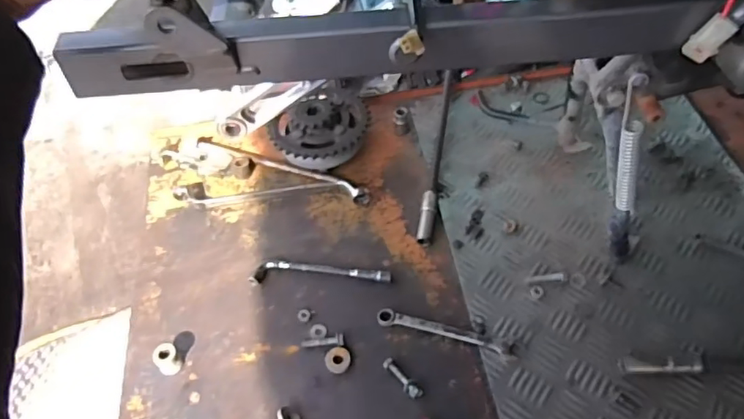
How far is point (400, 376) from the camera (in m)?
0.578
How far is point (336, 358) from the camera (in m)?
0.600
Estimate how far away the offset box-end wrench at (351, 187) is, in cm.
77.2
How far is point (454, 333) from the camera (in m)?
0.608
